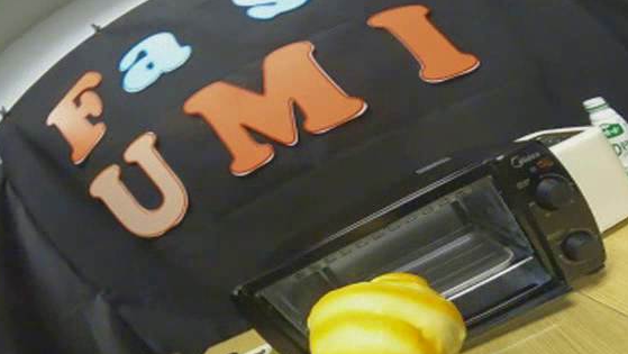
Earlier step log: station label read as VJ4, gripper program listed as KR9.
I'd like the distance from the camera to the white box at (x=601, y=174). Give it in cm. Round it.
37
Please report the distance between the lens and point (x=284, y=208). Give it in cm. Round it.
92
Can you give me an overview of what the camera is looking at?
The tilted view shows a wooden surface with a black countertop appliance on it and a shiny yellow and cream rounded object in front. Behind them hangs a dark backdrop with orange and light blue letters. Something white and a green and white bottle are partly visible at the right.
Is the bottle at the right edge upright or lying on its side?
Upright
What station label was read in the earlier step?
VJ4
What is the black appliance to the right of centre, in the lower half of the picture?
A toaster oven
Range to point (x=495, y=201) in cm? Round it.
33
